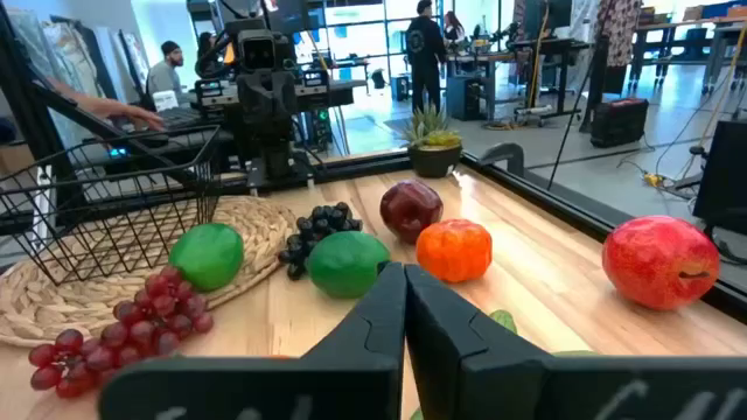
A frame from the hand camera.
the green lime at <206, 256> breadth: 0.069 m
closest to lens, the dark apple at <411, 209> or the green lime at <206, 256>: the green lime
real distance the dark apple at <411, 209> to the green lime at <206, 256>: 0.232 m
